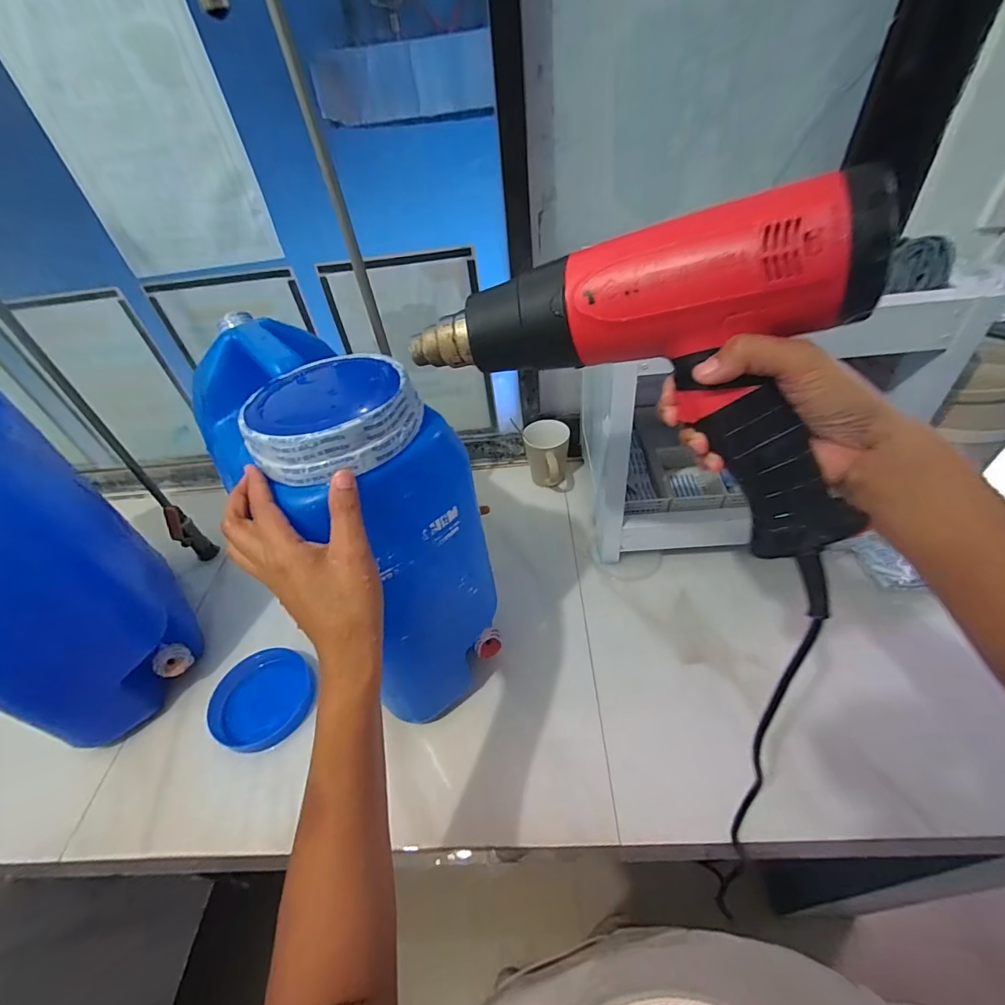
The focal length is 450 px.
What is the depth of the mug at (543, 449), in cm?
79.0
